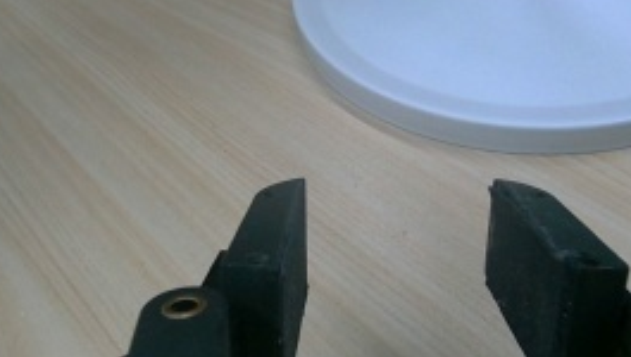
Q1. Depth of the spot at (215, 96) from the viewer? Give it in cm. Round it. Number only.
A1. 22

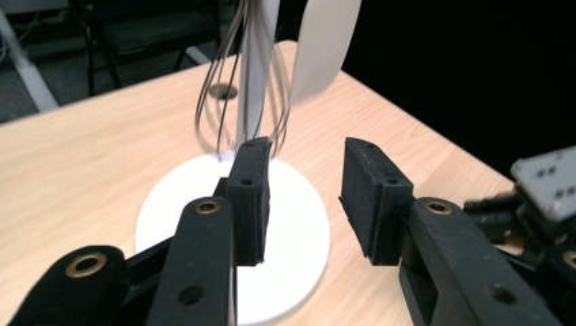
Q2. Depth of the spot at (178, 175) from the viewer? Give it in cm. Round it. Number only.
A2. 35

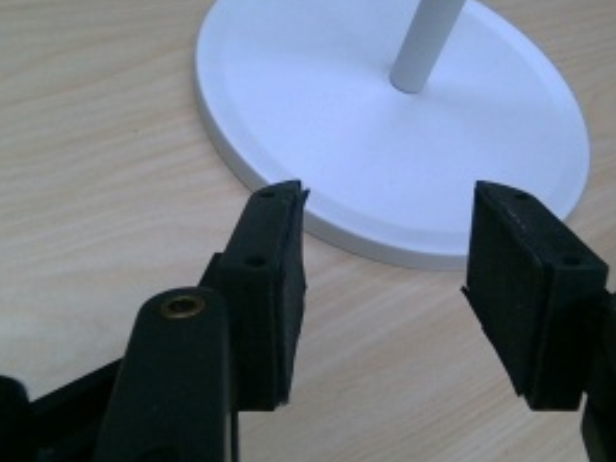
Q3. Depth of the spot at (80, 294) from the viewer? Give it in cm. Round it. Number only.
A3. 19

